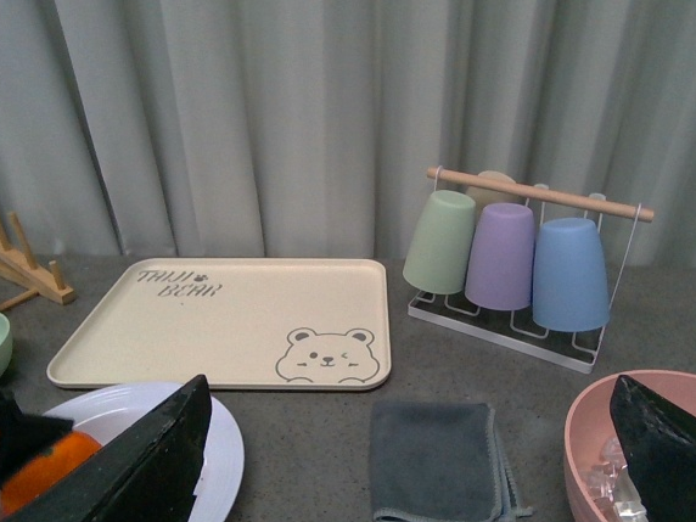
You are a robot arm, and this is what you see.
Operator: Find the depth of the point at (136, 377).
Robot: 54.1cm from the camera.
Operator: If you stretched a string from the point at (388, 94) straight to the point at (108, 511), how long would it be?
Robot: They're about 68.3cm apart.
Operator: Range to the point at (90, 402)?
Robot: It's 46.1cm away.
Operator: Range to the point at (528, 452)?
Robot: 44.1cm from the camera.
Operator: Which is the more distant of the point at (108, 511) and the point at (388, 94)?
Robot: That would be the point at (388, 94).
